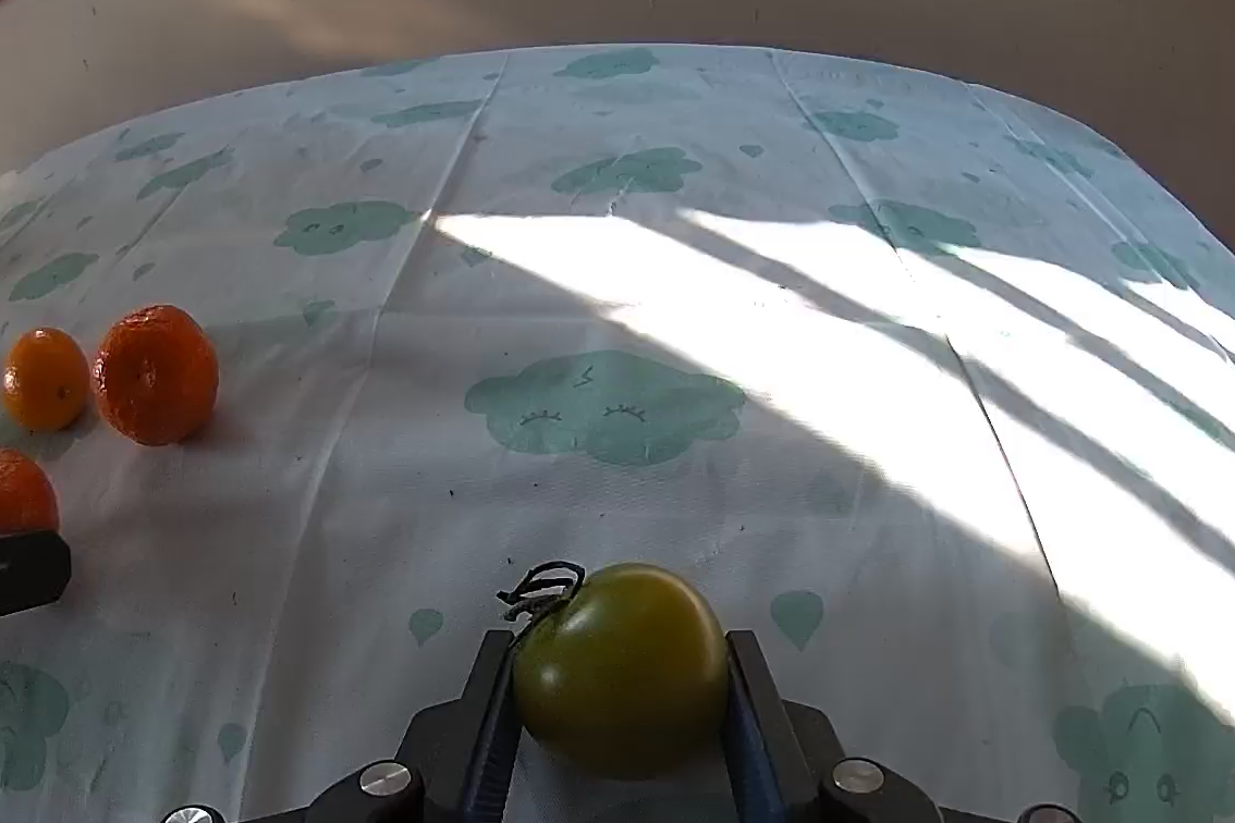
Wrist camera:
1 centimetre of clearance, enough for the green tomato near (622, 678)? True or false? false
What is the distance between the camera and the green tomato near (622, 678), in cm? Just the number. 9.6
